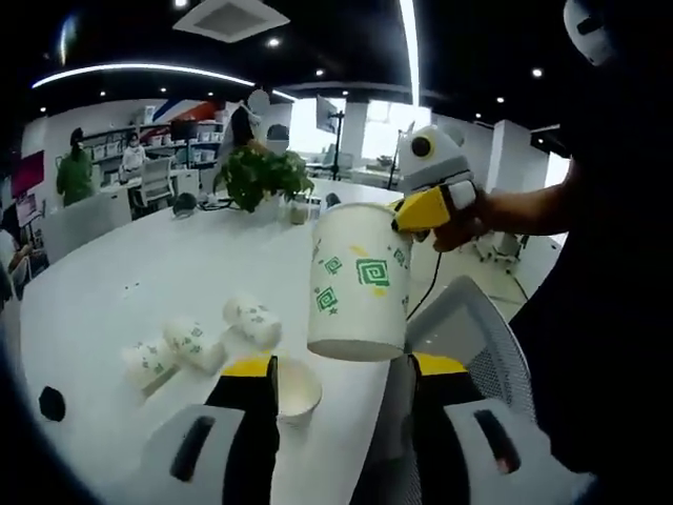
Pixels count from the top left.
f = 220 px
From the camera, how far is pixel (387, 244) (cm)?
11.8 cm
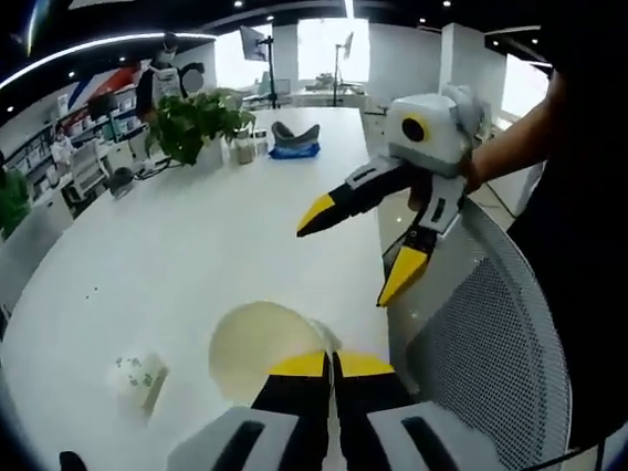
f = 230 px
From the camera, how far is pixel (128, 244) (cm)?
45.3 cm
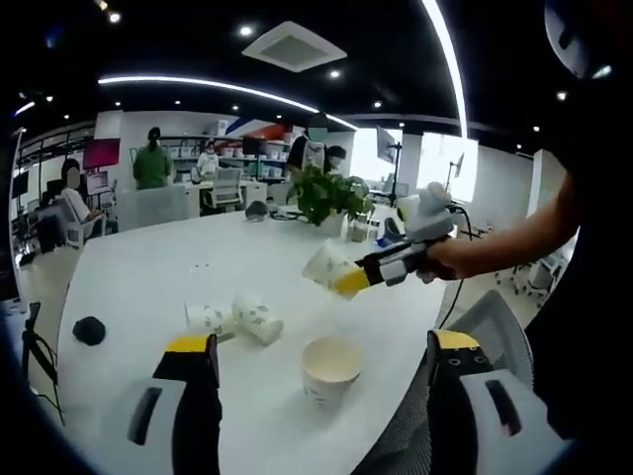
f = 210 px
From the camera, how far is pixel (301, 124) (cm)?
618.4 cm
